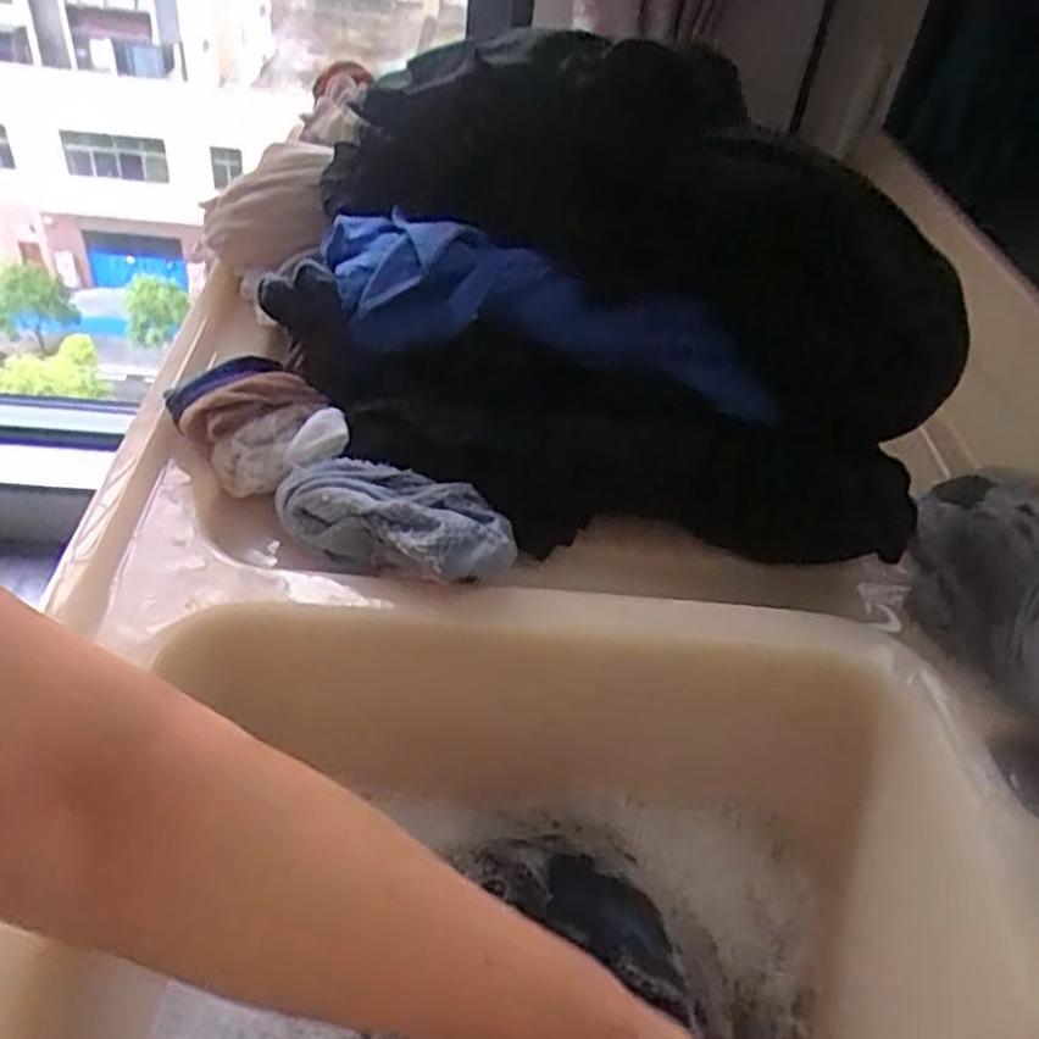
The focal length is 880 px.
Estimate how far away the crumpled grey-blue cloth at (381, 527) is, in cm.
45.8
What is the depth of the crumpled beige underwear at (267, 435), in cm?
48.3
